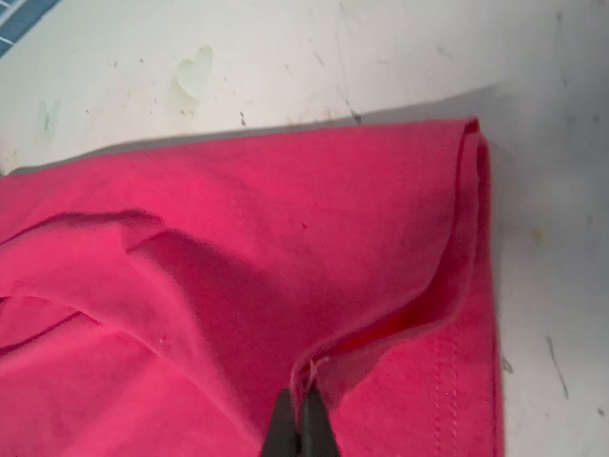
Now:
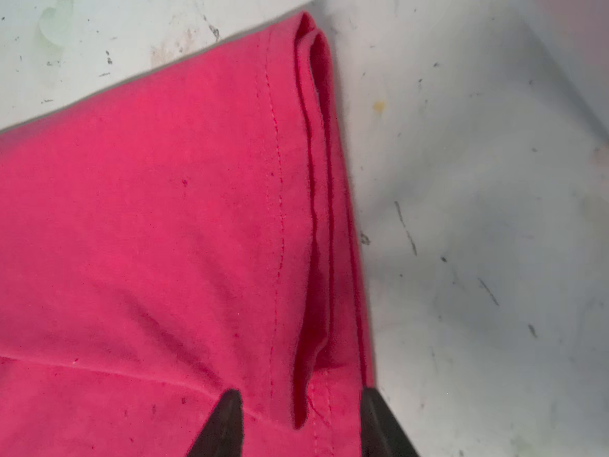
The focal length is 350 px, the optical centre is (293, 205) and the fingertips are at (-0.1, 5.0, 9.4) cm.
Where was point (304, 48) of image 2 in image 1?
[471, 143]
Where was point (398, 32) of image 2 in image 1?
[568, 161]
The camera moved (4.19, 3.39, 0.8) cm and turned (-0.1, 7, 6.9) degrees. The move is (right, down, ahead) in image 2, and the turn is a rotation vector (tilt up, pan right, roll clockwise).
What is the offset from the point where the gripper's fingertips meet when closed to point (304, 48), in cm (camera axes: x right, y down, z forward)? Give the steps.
In image 1: (471, 143)
Lens distortion: small
Without the rotation = (471, 143) rotated by (0.1, -7, -6.9) degrees = (412, 128)
Shift in x = 412 - 304 = 108 px
Pixels from centre = 412 - 293 = 119 px
Depth = (focal length × move right - pixels from centre × move ahead) / shift = (350 × 4.19 - 119 × 0.8) / 108 = (1466.5 - 95.2) / 108 = 1371.3 / 108 = 12.7 cm
Right of the camera ≈ 0.4 cm
Down from the camera ≈ -5.3 cm
Offset = (right, down, depth) - fingertips = (0.4, -5.3, 12.7) - (-0.1, 5.0, 9.4) = (0.5, -10.3, 3.3) cm
Between the fingers? no
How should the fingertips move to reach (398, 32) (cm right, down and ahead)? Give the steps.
In image 1: (568, 161)
Lens distortion: small, but non-square pixels can throw off triangulation
Depth by eye ≈ 12.9 cm
Right of the camera ≈ 3.9 cm
Down from the camera ≈ -6.0 cm
Offset = (right, down, depth) - fingertips = (3.9, -6.0, 12.9) - (-0.1, 5.0, 9.4) = (4.0, -11.0, 3.5) cm
Between the fingers? no
